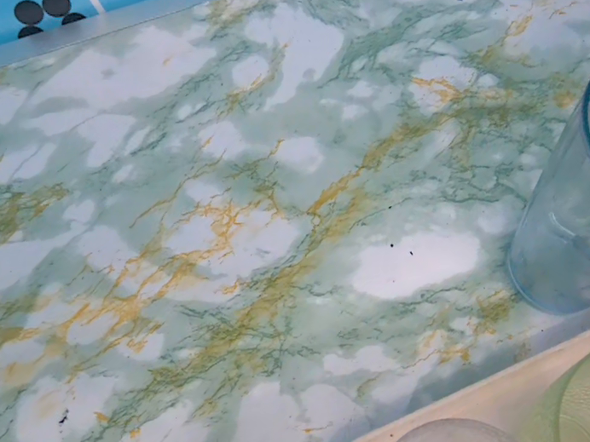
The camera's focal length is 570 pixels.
| farther from lens, the surface at (104,273) or the surface at (386,434) | The surface at (104,273) |
| Distance (the surface at (77,364), the surface at (63,21)) | 27 cm |
| the surface at (90,82) behind the surface at (77,364) (depth) | 9 cm |
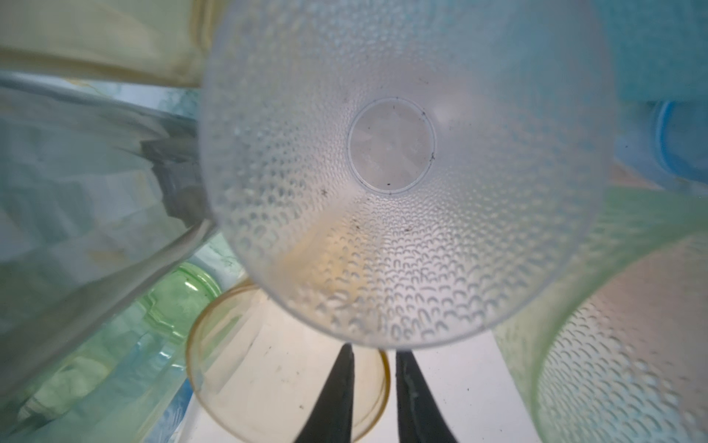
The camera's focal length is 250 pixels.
| farther from lens, the surface at (478,363) or the surface at (313,398) | The surface at (478,363) |
| Distance (the surface at (489,370), the surface at (478,363)) | 1 cm |
| the surface at (198,297) behind the surface at (373,413) (depth) | 8 cm |
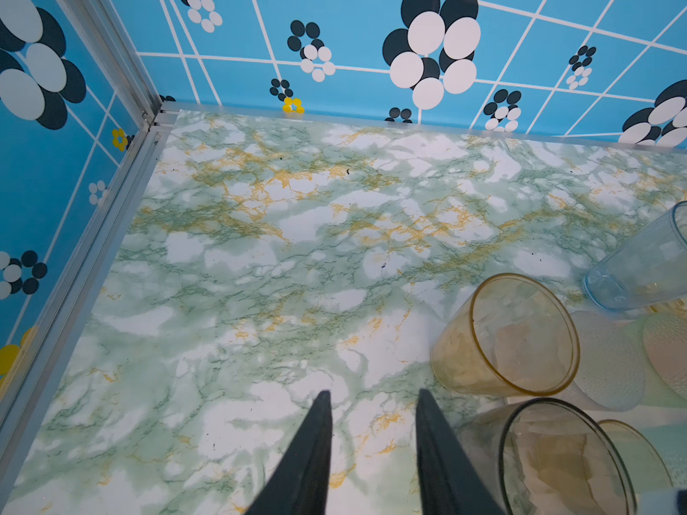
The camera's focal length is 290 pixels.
| farther from lens, the surface at (88,336) or the surface at (223,187) | The surface at (223,187) |
| Distance (the surface at (264,313), the surface at (570,258)) | 42 cm |
| the surface at (499,42) behind the surface at (357,315) (depth) | 6 cm |
